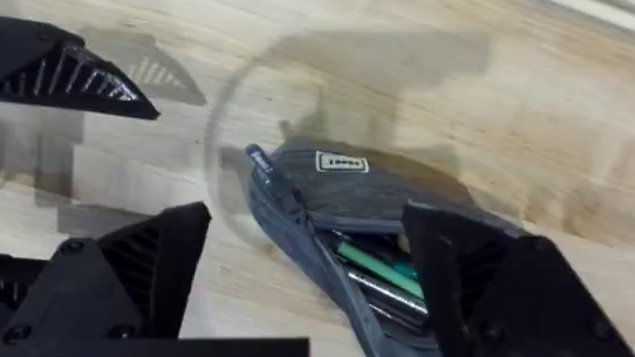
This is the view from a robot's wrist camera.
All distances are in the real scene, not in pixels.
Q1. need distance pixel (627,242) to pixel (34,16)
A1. 510 mm

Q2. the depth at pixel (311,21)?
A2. 327 mm

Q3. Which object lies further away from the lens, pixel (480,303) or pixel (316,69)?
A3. pixel (316,69)

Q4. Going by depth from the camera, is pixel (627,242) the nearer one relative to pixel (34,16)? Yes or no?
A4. no

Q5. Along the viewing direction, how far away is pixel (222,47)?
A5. 328 mm

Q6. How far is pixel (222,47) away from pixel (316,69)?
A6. 75 mm

